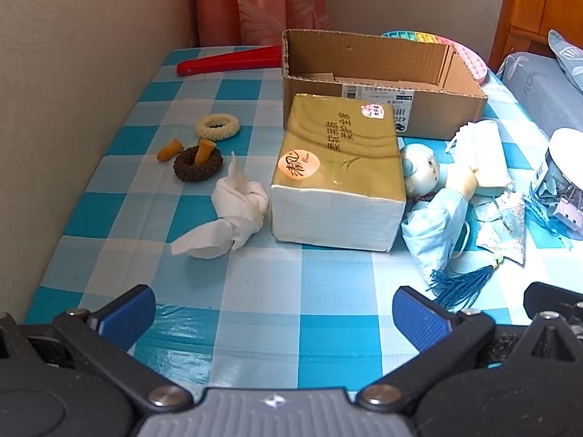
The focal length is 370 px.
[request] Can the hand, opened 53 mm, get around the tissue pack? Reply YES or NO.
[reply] NO
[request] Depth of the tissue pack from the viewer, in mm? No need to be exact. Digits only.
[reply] 257
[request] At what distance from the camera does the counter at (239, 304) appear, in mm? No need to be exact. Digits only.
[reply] 251
